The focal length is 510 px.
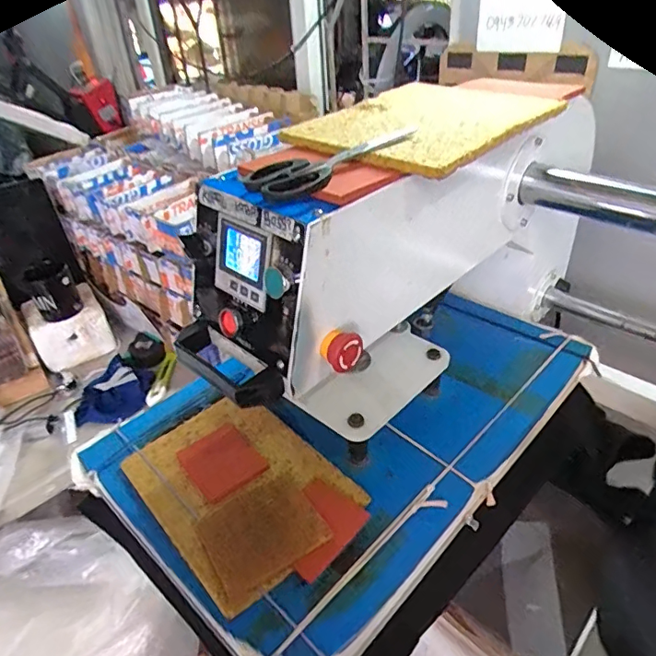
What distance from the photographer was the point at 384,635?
0.52m

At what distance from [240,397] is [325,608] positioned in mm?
219

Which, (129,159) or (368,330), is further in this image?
(129,159)

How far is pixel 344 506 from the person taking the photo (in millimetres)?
556

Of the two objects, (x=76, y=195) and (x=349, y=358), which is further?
(x=76, y=195)

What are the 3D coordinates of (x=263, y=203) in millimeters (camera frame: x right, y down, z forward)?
(-55, -105, 431)

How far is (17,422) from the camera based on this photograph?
1.00m

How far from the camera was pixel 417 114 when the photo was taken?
57.2 centimetres

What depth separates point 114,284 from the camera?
120.5cm

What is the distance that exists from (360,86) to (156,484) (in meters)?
1.19

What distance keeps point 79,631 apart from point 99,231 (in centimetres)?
81.0

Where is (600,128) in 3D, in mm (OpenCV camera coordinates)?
(481, -352, 903)

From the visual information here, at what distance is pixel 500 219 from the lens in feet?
2.12

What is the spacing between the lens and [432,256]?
1.815 ft

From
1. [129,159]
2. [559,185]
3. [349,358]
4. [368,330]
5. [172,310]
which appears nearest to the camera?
[349,358]

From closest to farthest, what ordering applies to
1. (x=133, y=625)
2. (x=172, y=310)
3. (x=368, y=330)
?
1. (x=368, y=330)
2. (x=133, y=625)
3. (x=172, y=310)

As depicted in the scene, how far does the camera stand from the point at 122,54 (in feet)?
7.10

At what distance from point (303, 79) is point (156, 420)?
99.8 cm

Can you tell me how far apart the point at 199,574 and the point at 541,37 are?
0.98 meters

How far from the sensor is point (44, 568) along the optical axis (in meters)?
0.99

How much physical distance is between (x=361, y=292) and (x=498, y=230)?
0.27 m

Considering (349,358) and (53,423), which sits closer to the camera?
(349,358)

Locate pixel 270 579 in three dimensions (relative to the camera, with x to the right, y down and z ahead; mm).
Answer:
(-56, 245, 497)
